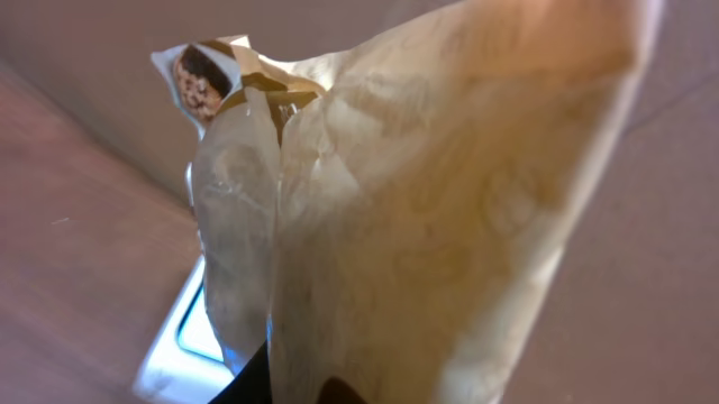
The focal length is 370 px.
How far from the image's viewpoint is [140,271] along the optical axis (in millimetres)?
341

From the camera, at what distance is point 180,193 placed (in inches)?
15.52

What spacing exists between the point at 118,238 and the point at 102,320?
7.9 cm

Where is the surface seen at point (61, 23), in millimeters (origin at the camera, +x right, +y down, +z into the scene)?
(-254, -153, 311)

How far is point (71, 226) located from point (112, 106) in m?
0.12

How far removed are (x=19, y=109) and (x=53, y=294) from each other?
0.21m

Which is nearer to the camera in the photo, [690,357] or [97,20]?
[690,357]

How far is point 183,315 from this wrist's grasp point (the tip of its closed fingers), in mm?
224

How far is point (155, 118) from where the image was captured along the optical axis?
0.33m

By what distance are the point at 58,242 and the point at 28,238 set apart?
0.02 metres

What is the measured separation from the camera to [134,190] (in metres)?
0.38

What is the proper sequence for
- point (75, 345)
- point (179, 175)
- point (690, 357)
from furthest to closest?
point (179, 175) → point (75, 345) → point (690, 357)

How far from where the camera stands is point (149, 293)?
334mm

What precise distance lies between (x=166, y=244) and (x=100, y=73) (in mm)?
170

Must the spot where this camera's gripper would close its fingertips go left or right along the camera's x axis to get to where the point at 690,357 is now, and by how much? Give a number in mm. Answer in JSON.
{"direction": "right", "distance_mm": 243}

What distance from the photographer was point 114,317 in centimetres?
31.1

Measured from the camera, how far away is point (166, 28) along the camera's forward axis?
271 mm

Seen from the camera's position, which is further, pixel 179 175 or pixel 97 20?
pixel 179 175

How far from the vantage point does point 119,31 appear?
29.0 cm

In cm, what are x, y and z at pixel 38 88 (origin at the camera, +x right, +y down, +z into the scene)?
(-33.9, -12.0, 38.5)

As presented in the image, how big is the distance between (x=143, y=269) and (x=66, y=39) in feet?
0.71

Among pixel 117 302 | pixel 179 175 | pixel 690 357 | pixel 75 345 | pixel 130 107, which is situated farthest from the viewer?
pixel 179 175

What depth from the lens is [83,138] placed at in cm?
38.8

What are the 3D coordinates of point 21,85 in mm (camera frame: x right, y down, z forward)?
(-361, -124, 390)

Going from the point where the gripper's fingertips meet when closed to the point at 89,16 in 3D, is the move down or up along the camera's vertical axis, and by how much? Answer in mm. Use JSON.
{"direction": "up", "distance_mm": 184}

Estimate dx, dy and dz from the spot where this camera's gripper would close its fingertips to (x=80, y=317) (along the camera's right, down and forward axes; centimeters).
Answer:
(-22.9, 6.2, 20.5)

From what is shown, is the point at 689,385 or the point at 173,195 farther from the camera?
the point at 173,195
